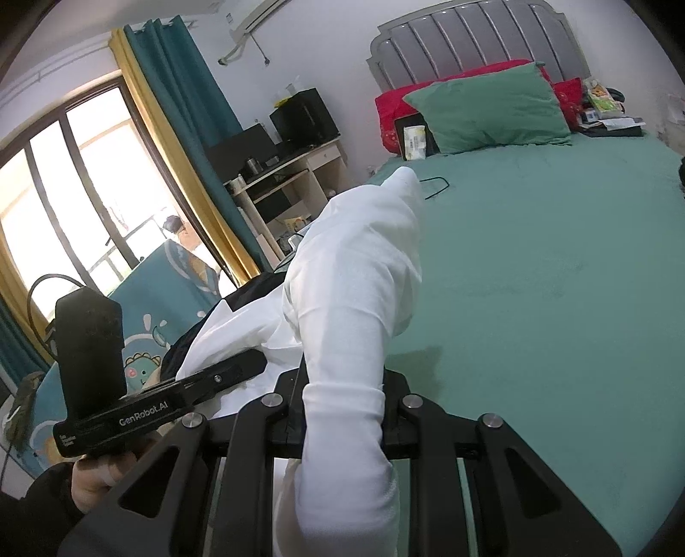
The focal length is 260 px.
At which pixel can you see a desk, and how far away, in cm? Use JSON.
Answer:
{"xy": [291, 172], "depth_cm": 162.8}

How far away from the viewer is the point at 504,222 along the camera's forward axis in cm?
41.6

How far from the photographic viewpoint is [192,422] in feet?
0.211

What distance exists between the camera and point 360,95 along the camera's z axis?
1.465 meters

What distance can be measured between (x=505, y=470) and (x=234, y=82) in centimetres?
241.6

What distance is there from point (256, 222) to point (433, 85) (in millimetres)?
1189

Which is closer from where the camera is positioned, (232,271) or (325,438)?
(325,438)

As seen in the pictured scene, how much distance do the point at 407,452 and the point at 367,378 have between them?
0.090 ft

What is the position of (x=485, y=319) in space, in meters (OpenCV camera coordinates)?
(0.172, 0.042, 0.283)

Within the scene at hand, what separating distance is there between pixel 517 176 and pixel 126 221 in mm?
3198

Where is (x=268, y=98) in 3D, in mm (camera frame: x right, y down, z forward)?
(-622, -1554, 1740)

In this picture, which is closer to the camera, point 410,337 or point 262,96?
point 410,337

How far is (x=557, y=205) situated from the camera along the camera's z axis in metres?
0.371

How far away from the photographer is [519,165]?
58.6 cm

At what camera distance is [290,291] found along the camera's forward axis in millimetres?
113

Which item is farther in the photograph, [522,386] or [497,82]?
[497,82]

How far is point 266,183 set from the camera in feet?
4.945

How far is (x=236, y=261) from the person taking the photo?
149.3 cm
